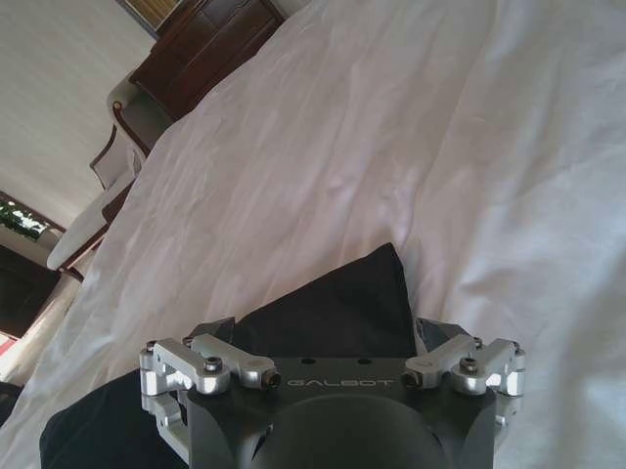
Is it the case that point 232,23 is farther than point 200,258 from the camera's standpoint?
Yes

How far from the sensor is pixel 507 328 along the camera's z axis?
0.762 feet

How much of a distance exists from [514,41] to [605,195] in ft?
0.760

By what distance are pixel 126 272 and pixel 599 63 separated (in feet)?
2.732

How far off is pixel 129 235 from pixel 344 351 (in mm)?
879

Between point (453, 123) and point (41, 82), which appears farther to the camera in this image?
point (41, 82)

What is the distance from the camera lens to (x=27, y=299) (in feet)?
14.197

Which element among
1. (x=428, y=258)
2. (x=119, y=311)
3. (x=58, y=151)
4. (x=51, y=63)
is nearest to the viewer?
(x=428, y=258)

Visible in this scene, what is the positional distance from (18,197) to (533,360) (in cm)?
490.8

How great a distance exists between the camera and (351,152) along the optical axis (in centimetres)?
50.1

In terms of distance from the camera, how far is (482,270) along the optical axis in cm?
26.1

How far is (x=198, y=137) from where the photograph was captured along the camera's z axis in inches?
44.36

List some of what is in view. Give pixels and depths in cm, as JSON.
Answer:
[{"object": "shirt", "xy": [333, 308], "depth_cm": 34.0}]

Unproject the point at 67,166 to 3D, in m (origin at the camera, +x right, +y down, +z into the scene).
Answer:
(-2.405, -0.708, 3.782)

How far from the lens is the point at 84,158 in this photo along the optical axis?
12.291 ft

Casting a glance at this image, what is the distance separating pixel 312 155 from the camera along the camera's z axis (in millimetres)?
572

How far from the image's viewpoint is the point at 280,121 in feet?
2.418

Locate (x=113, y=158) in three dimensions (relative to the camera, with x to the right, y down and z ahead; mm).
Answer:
(-1847, -749, 3616)
